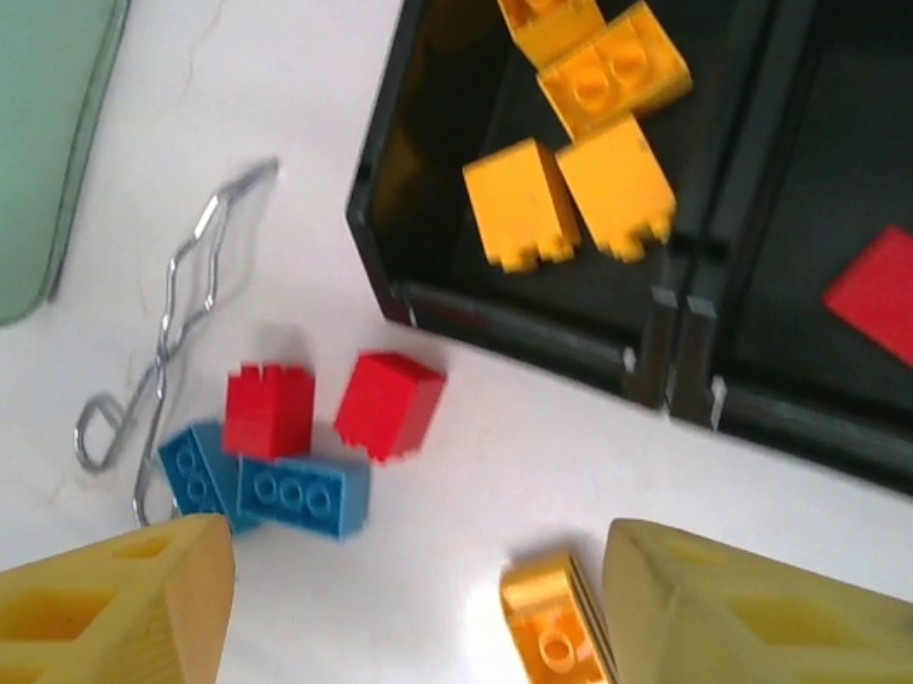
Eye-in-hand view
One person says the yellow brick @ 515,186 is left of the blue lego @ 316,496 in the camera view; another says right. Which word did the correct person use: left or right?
right
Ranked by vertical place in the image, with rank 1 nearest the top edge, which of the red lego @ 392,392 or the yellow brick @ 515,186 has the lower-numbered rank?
the yellow brick
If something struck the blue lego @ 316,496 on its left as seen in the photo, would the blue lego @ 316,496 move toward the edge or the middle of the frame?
the middle
